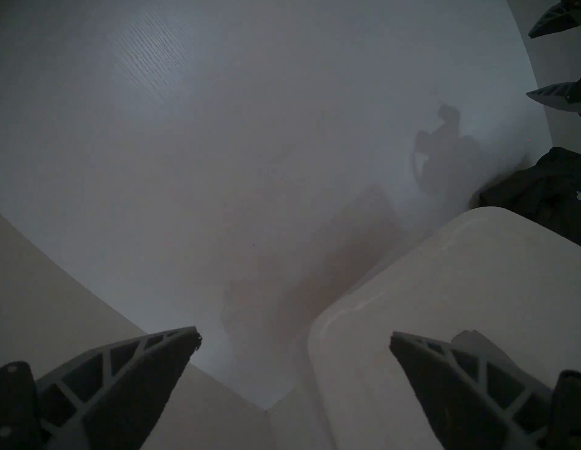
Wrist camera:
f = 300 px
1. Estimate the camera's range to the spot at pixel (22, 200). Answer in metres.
0.370 metres
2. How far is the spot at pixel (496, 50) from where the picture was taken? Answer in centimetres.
53.6 centimetres
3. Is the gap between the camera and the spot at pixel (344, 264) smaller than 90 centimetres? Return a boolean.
true
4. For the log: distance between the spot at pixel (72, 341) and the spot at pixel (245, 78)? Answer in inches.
16.6 inches
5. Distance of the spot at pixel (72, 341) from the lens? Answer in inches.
12.9 inches
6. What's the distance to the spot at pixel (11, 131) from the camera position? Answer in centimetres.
34.2 centimetres
